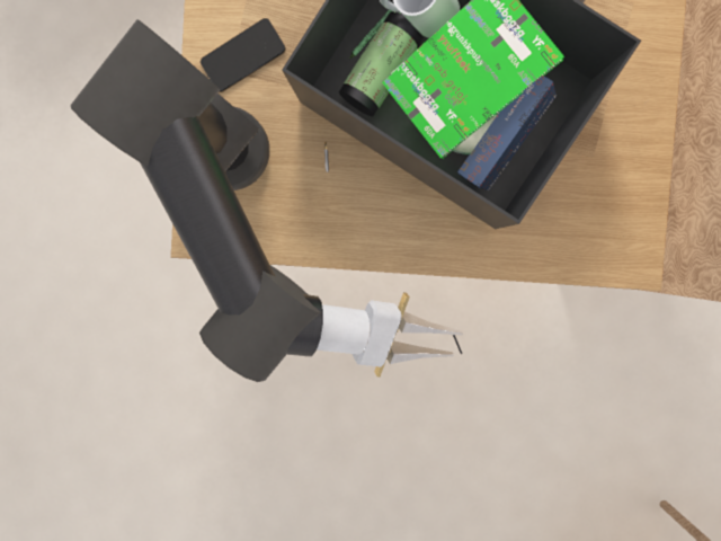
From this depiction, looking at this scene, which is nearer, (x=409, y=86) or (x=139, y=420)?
(x=409, y=86)

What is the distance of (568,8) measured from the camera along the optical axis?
0.775 m

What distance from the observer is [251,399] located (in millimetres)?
1833

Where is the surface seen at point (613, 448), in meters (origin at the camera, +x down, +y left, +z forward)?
(0.579, -0.825, 1.783)

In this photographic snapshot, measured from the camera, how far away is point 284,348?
0.679 metres

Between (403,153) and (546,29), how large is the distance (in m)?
0.315

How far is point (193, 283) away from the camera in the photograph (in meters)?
1.830

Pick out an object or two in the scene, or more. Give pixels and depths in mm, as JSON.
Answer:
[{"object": "box", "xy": [507, 134], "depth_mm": 787}, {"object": "phone", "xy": [242, 54], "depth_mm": 938}]

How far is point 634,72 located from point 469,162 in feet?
1.183

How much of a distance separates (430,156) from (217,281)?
18.08 inches

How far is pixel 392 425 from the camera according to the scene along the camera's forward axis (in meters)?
1.814

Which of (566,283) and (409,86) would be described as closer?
(409,86)

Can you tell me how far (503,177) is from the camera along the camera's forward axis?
929mm

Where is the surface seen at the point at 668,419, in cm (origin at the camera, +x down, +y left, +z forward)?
(48.4, -99.9, 177.2)

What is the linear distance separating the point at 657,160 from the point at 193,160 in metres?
0.758

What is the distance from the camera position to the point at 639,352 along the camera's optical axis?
1.769 metres

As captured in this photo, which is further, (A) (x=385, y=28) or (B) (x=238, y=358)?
(A) (x=385, y=28)

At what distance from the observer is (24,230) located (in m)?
1.851
